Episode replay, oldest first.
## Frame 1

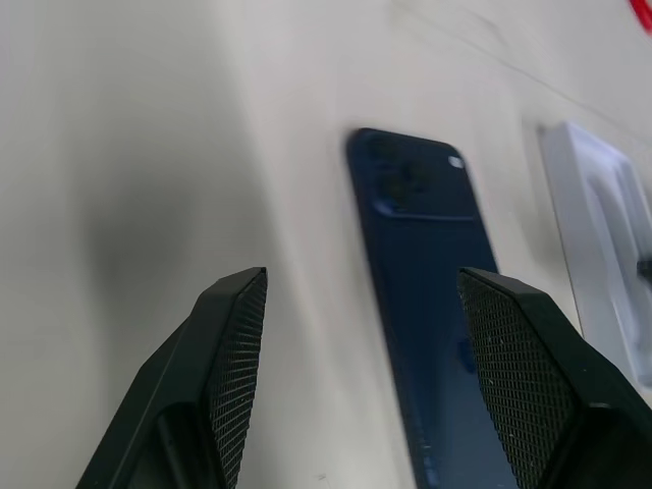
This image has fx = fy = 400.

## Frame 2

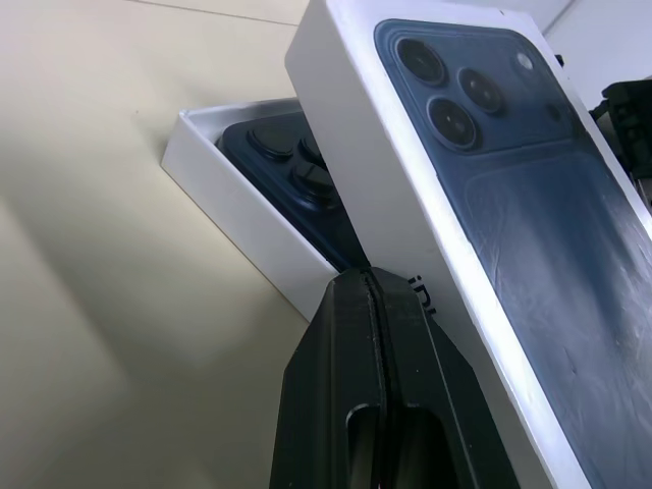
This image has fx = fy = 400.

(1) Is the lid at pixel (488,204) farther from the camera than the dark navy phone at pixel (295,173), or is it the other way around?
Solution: The dark navy phone
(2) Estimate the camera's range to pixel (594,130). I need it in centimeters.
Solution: 15.0 cm
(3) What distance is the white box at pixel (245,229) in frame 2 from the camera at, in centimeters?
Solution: 12.5 cm
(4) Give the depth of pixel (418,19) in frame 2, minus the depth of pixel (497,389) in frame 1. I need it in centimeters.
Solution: 3.1 cm
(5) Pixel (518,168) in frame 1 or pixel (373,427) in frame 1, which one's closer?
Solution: Pixel (373,427) in frame 1
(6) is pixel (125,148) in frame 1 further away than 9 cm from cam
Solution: Yep
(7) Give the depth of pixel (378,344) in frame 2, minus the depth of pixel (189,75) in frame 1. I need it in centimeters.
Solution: -8.4 cm
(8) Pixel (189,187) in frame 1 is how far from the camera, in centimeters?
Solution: 13.5 cm
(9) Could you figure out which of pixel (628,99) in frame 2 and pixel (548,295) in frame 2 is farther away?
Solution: Pixel (628,99) in frame 2
